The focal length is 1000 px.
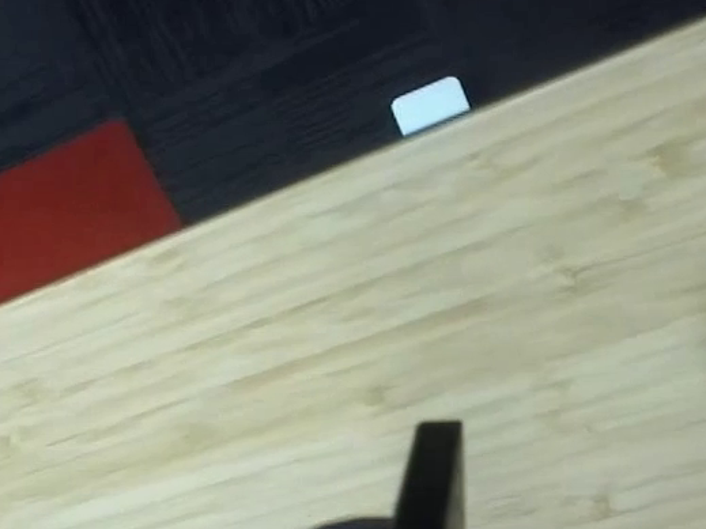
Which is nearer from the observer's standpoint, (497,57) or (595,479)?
(595,479)

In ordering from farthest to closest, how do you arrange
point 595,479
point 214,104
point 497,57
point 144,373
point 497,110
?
point 214,104
point 497,57
point 144,373
point 595,479
point 497,110

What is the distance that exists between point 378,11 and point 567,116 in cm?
86.7

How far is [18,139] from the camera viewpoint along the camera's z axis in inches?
50.66

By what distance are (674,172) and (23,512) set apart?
22.9cm

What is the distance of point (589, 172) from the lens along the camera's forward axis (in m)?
0.229

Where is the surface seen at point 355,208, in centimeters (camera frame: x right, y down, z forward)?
(0.1, -1.4, 25.5)

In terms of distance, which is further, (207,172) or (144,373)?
(207,172)

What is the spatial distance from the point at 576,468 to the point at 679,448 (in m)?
0.029

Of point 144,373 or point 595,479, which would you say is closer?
point 595,479

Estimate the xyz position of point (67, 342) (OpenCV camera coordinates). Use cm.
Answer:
(-7.8, 2.3, 30.2)

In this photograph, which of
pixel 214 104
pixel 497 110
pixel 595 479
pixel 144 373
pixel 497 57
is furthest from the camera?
pixel 214 104

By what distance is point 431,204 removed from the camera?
0.247 m

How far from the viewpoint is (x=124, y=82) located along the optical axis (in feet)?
3.951

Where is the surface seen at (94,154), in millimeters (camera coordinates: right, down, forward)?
(-291, -125, 1258)

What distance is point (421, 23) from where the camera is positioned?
1.051 meters

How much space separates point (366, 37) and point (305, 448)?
84.3 cm

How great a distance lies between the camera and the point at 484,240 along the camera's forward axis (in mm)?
245

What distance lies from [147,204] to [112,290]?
0.988 m

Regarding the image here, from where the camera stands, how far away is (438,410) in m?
0.267

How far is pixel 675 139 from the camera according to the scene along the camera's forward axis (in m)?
0.219

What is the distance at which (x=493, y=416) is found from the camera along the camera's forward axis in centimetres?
26.2

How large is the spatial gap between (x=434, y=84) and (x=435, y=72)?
0.013m
